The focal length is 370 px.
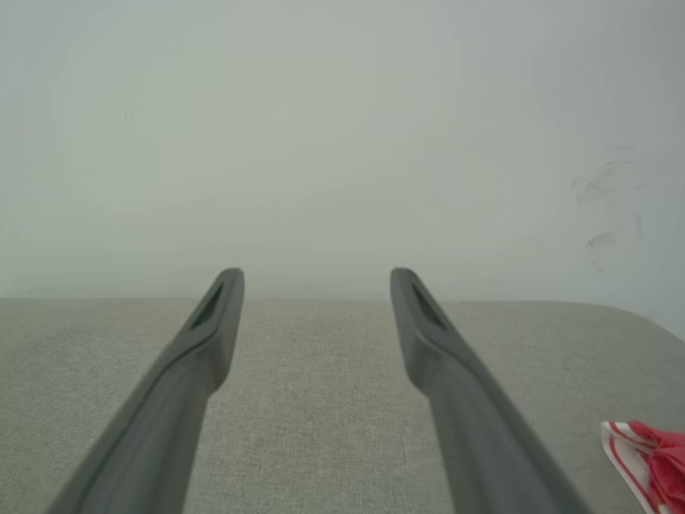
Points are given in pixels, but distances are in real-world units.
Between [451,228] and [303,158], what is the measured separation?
0.870 feet

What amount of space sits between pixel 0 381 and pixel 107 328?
0.113 meters

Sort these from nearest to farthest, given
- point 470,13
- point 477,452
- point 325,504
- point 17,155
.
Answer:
1. point 477,452
2. point 325,504
3. point 470,13
4. point 17,155

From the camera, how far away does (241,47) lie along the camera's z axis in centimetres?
53.4

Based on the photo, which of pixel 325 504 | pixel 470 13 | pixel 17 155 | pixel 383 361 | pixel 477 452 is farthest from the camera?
pixel 17 155

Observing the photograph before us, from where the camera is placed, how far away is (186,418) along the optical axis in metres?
0.068

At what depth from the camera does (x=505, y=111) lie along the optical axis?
548mm

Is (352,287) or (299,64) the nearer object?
(299,64)

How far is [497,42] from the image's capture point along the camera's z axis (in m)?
0.516

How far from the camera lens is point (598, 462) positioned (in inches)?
10.33

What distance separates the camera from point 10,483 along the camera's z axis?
0.770ft

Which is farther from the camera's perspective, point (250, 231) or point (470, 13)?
point (250, 231)

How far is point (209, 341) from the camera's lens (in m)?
0.080

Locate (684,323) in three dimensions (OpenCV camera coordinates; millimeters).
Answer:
(581, 113, 657)

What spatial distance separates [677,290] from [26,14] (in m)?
1.143

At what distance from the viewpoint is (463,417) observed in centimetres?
7.0

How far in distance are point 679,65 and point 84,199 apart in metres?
0.950

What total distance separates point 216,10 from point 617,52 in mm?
557

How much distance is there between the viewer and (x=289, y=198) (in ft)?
2.018

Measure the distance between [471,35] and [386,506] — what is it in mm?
557

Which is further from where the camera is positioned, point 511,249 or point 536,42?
point 511,249

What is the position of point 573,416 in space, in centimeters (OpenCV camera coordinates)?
(18.0, 12.5, 30.0)

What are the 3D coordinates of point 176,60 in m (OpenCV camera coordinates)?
(-0.255, -0.302, 0.545)
